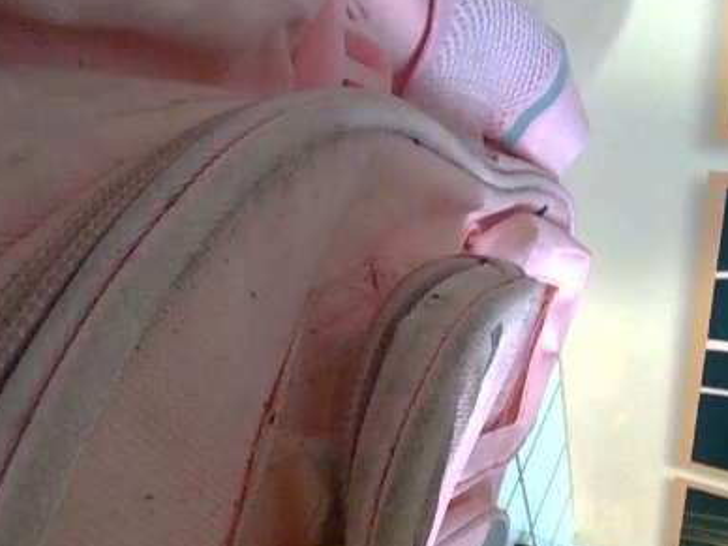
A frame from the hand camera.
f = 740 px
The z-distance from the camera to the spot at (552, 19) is 417 millimetres.
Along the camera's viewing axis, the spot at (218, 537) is 82 millimetres out.
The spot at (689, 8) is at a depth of 383 millimetres.
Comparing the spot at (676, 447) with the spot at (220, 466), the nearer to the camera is the spot at (220, 466).
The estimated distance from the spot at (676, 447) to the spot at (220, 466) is 646 millimetres.
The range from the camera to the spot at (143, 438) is 76 millimetres.
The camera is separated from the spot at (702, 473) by 654 millimetres.
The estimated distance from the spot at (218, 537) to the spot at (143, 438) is 16 millimetres.
